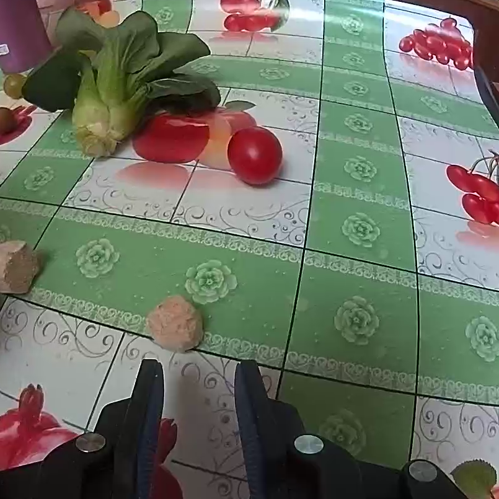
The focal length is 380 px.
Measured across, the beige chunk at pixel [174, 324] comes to 0.021 m.
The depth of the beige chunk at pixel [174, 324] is 0.147 m.
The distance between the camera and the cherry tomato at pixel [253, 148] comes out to 0.186 m.
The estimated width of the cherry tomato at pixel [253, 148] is 0.029 m.
